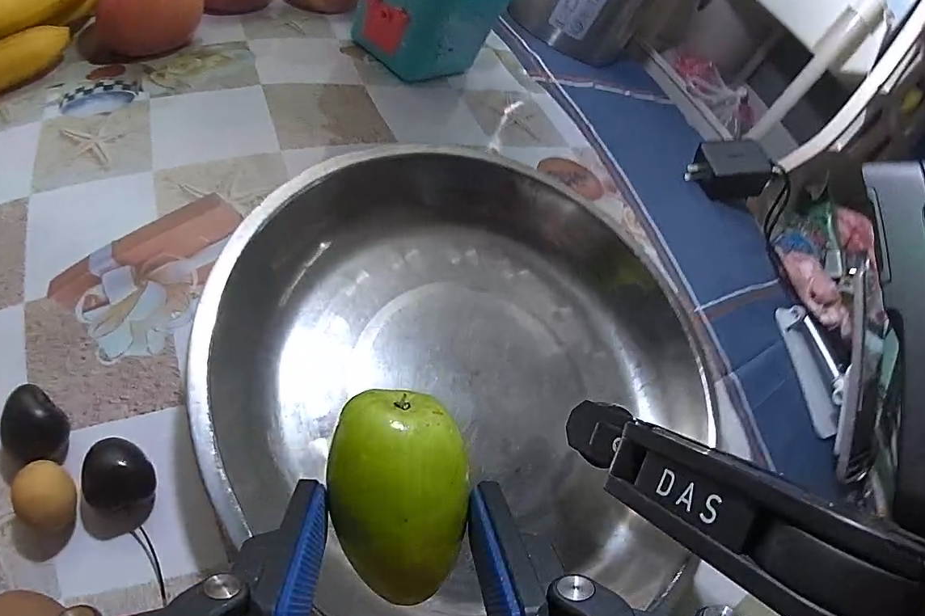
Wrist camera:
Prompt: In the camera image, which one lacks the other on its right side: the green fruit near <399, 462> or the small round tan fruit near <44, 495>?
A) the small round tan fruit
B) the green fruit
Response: B

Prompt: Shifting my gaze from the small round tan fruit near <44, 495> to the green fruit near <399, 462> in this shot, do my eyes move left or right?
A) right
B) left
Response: A

